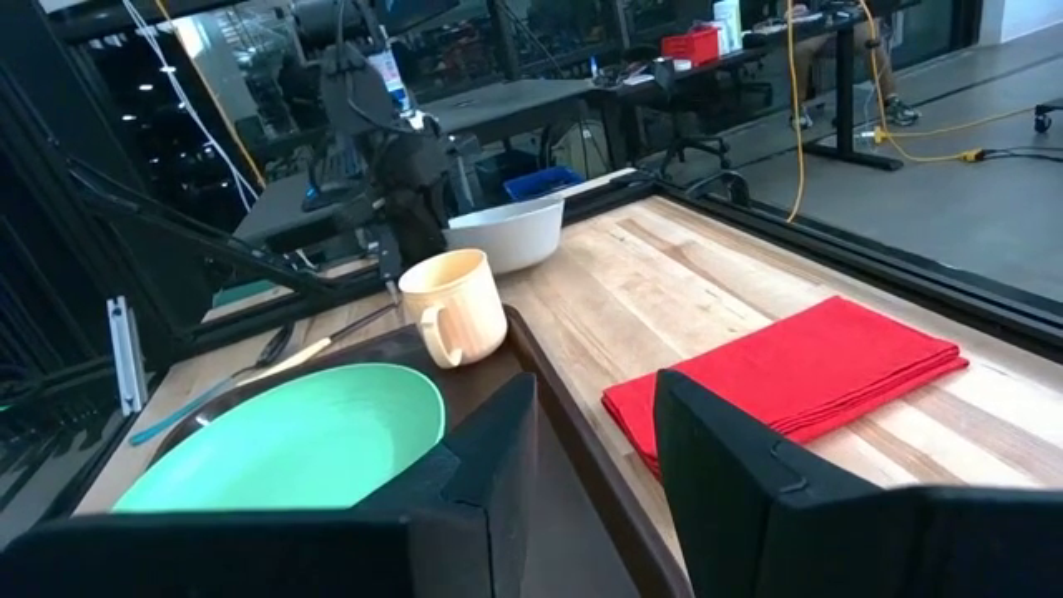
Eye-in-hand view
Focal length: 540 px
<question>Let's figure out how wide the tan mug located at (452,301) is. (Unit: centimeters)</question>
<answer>8.0 centimeters</answer>
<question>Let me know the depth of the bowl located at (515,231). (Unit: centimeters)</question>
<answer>61.6 centimeters</answer>
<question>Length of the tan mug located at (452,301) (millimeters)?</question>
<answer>114 millimeters</answer>
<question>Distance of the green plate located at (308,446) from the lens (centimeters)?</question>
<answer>46.1 centimeters</answer>
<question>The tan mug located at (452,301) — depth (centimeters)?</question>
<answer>47.7 centimeters</answer>
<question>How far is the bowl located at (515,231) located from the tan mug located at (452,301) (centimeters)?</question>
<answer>16.8 centimeters</answer>
